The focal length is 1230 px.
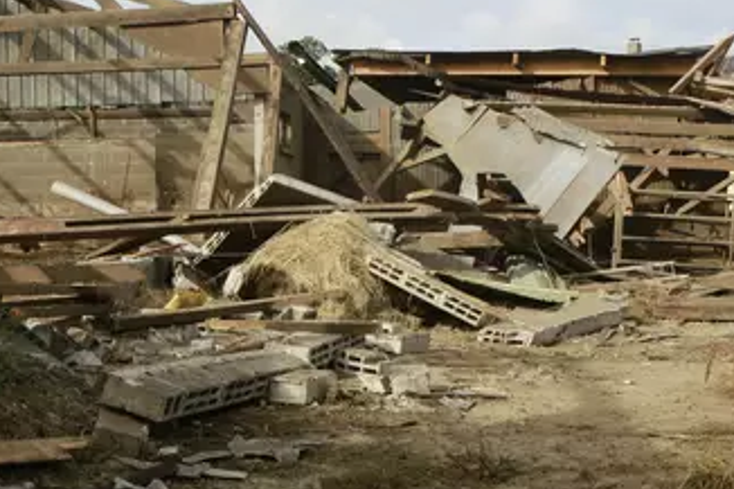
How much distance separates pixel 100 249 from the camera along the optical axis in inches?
532

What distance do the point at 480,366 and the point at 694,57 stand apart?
1325 cm

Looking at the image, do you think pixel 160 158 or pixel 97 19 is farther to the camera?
pixel 160 158

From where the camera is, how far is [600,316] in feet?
39.7

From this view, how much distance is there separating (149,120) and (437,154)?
4379 millimetres

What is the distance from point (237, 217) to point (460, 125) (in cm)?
623

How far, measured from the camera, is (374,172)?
19448 mm

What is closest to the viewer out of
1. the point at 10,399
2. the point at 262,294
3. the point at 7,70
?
the point at 10,399

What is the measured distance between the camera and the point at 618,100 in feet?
67.2

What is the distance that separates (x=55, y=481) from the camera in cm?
568

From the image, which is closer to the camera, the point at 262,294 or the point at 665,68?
the point at 262,294

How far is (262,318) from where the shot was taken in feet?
35.1

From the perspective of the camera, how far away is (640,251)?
17.6 meters

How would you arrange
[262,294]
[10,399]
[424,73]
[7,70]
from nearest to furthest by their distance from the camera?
[10,399] → [262,294] → [7,70] → [424,73]

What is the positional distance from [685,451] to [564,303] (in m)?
5.83

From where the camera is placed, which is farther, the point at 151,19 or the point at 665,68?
the point at 665,68

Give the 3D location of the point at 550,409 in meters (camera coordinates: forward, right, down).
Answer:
(8.19, 1.24, 1.11)

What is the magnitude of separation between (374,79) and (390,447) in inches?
626

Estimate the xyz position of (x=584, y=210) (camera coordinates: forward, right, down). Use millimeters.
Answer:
(16826, 2984, -458)

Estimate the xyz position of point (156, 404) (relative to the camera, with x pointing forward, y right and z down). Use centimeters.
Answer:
(658, -113, 86)

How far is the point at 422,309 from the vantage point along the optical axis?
40.4 ft

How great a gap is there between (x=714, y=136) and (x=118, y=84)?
357 inches

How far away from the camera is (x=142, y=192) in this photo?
1746 centimetres
